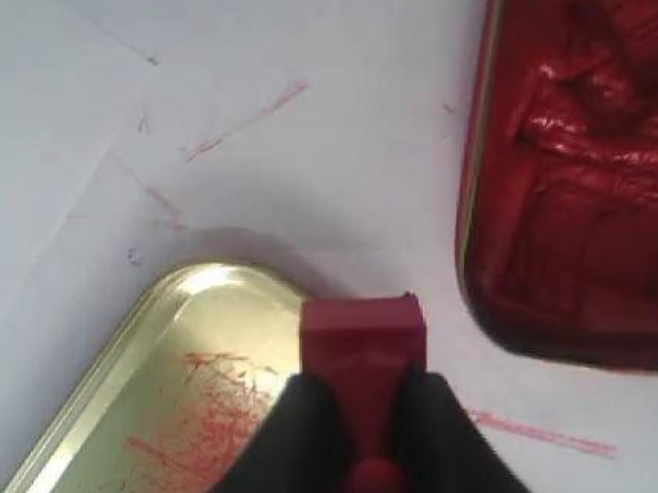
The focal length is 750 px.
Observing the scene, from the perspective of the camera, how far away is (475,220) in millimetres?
187

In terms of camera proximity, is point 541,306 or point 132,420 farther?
point 132,420

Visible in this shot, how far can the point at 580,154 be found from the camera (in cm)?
18.3

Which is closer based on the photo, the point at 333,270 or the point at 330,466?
the point at 330,466

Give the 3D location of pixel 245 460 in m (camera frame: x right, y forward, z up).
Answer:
(-0.010, 0.090, -0.025)

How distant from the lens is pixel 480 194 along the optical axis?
18.5cm

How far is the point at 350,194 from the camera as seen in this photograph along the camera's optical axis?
0.197 m

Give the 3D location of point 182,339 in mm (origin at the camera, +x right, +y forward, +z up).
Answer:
(-40, 209, -26)

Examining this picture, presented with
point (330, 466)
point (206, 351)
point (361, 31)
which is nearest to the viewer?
point (330, 466)

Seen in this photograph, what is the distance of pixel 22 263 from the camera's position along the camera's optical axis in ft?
0.682

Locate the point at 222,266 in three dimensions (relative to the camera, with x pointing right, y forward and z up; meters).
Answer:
(-0.028, 0.201, -0.005)

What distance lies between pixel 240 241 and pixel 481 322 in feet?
0.220

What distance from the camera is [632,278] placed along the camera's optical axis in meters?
0.189

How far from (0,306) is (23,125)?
5.1 centimetres

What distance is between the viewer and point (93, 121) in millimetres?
197

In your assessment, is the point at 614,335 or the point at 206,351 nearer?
the point at 614,335

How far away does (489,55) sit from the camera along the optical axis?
0.178m

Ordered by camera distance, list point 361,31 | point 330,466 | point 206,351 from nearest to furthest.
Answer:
point 330,466 < point 361,31 < point 206,351

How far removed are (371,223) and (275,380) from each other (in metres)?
0.052

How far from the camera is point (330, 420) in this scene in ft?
0.345

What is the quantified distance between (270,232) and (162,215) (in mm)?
29

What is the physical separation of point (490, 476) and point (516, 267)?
111mm

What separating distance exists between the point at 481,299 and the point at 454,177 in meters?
0.032
